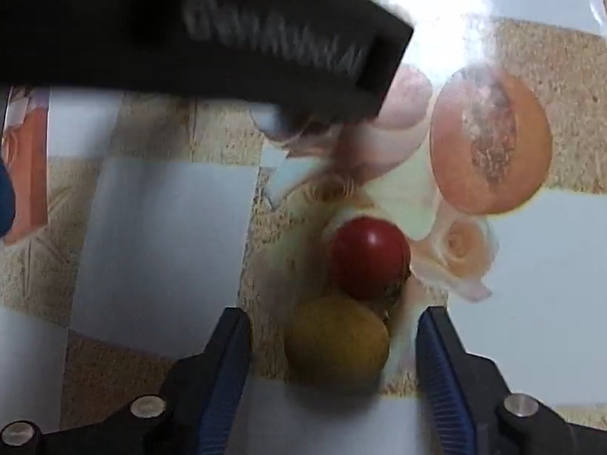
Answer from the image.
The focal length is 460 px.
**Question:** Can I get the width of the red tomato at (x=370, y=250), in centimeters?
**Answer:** 2.1 centimeters.

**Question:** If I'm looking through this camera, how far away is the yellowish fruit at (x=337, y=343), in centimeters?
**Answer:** 10.9 centimeters.

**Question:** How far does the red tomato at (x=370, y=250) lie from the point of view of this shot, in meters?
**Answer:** 0.115 meters.

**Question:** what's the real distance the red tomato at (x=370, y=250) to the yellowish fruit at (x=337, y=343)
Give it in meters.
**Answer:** 0.025 meters.

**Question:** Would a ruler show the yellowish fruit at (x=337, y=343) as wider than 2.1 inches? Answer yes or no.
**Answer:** No.

